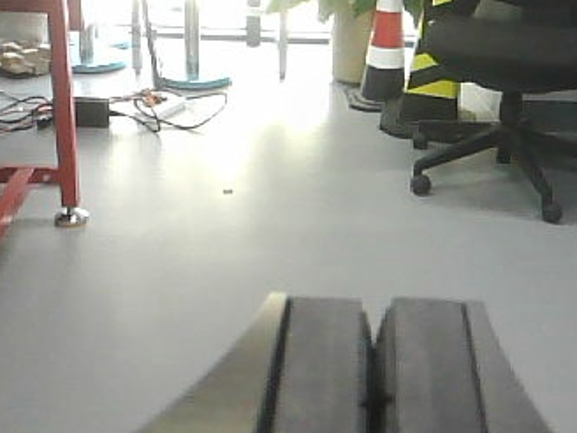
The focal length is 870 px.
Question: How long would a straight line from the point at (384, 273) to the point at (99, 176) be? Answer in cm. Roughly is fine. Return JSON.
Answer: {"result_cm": 91}

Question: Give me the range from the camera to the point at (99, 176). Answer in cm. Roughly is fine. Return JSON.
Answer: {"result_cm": 246}

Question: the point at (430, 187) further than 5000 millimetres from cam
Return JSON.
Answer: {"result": false}

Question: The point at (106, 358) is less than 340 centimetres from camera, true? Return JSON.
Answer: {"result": true}

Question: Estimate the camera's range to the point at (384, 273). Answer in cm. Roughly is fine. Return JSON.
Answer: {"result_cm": 198}

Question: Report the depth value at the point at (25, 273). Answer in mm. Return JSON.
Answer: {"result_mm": 1957}

